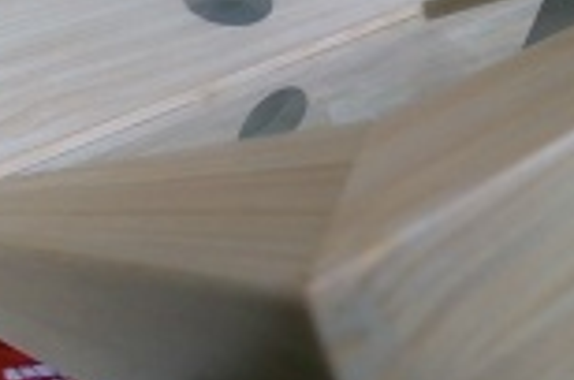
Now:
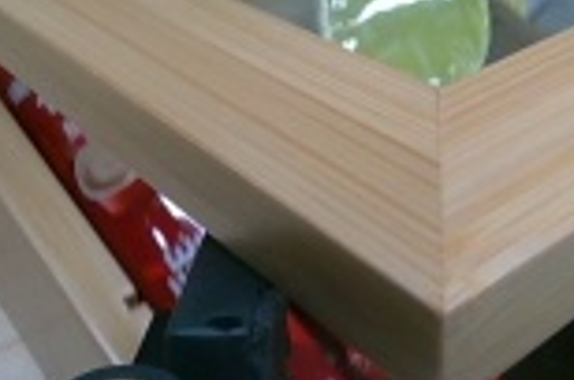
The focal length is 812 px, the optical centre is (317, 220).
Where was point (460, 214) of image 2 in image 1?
moved
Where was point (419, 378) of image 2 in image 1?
on the gripper
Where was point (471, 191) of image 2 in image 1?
moved
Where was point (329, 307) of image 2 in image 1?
on the gripper
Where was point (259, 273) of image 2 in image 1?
on the gripper
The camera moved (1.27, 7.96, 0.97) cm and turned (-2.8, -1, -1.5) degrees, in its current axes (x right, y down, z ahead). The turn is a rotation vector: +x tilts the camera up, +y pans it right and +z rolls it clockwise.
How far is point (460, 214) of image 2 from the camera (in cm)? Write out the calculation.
Same point in image 1: it moved, so can't triangulate
Depth ≈ 7.2 cm
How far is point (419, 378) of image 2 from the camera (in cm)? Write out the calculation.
Same point in image 1: it moves with the camera, so can't triangulate
Depth ≈ 7.0 cm
